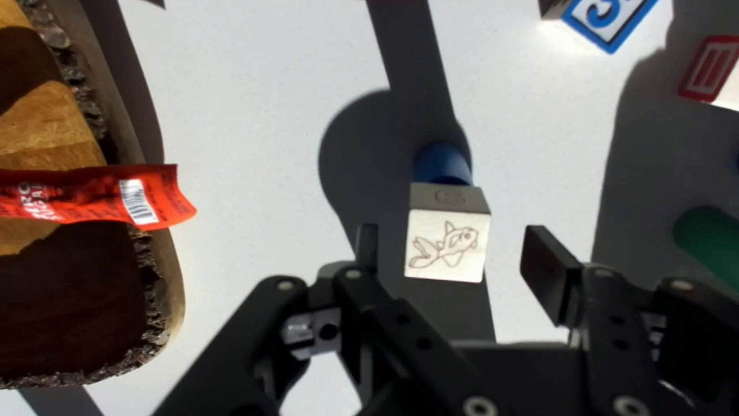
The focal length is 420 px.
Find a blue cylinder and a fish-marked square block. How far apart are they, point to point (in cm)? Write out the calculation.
Blue cylinder: pixel (440, 165), depth ≈ 20.6 cm
Fish-marked square block: pixel (450, 211), depth ≈ 15.5 cm
Difference across the image ≈ 2.3 cm
Depth difference = 20.6 − 15.5 = 5.1 cm
Distance = √(difference across the image² + depth difference²) = √(2.3² + 5.1²) = 5.6 cm
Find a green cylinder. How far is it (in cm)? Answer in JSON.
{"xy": [706, 229], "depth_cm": 22.4}
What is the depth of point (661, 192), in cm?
23.6
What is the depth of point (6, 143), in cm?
24.1
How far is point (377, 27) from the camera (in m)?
0.216
